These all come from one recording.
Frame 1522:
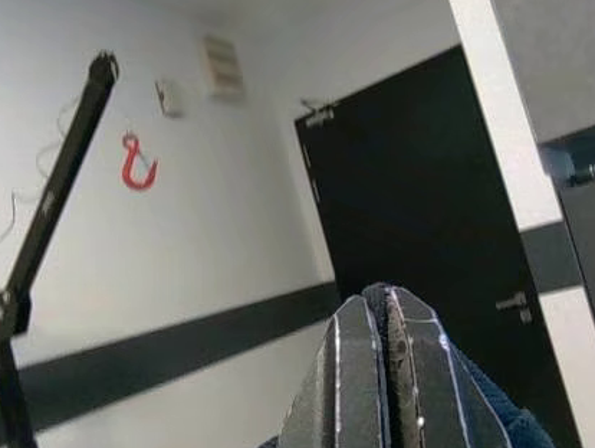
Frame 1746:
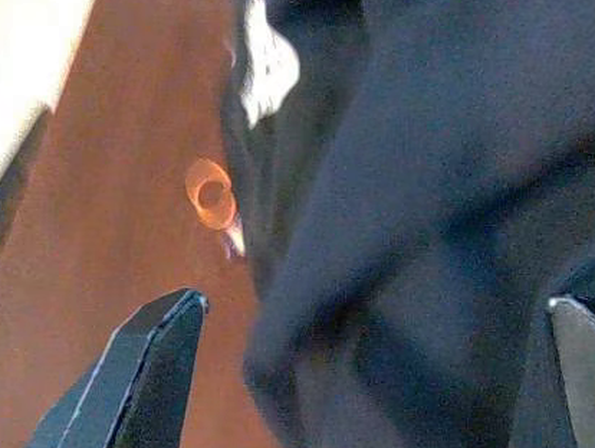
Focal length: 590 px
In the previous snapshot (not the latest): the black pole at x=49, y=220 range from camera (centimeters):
114.1
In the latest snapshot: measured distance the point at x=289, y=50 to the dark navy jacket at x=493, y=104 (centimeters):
9.5
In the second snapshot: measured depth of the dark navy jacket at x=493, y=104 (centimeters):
11.5
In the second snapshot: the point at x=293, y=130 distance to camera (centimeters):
19.8
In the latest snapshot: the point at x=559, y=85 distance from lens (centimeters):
10.6
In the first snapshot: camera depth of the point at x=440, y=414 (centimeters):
7.0
